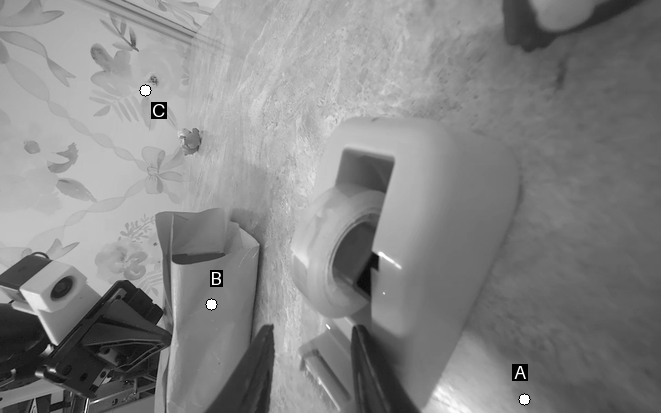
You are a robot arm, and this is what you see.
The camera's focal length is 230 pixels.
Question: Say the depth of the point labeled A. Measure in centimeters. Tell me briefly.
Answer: It's about 8.0 cm away.

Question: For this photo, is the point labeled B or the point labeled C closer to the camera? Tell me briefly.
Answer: The nearer one is the point labeled B.

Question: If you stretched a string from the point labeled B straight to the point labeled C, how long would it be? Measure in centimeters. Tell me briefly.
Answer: I'd say 73.8 cm.

